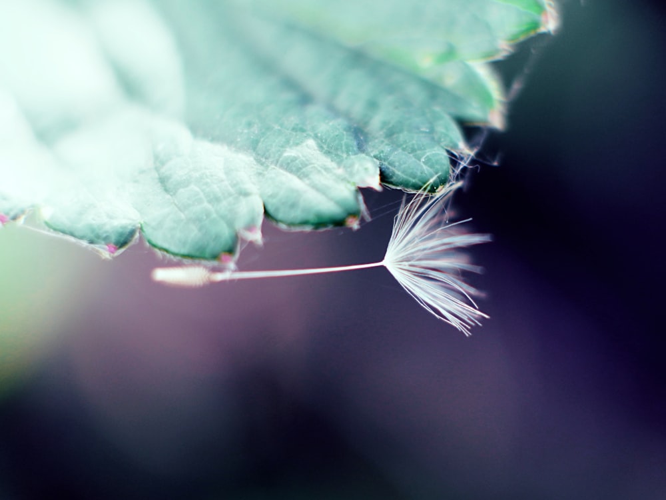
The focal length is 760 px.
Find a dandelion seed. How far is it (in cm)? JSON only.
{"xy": [403, 259], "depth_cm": 3.6}
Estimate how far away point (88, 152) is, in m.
0.03
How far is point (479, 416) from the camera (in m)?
0.05
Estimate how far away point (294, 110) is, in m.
0.03
